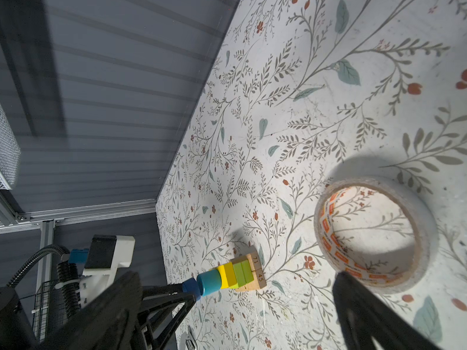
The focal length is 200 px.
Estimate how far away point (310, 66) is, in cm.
23.4
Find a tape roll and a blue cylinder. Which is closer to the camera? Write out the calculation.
Tape roll: pixel (376, 231), depth ≈ 18.3 cm
Blue cylinder: pixel (209, 279), depth ≈ 29.3 cm
Comparison: 18.3 < 29.3
Answer: tape roll
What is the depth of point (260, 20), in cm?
30.1
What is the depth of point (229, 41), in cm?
37.2
